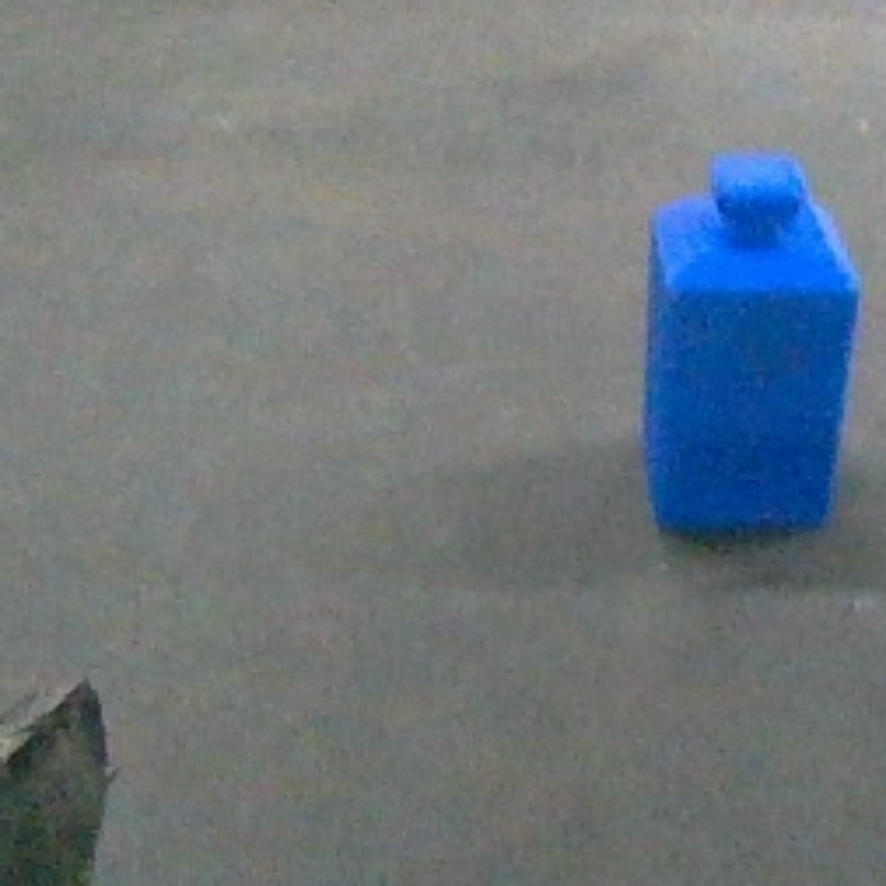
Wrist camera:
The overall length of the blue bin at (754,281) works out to 0.10 metres.
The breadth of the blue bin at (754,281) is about 0.05 metres.
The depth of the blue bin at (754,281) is 0.34 metres.
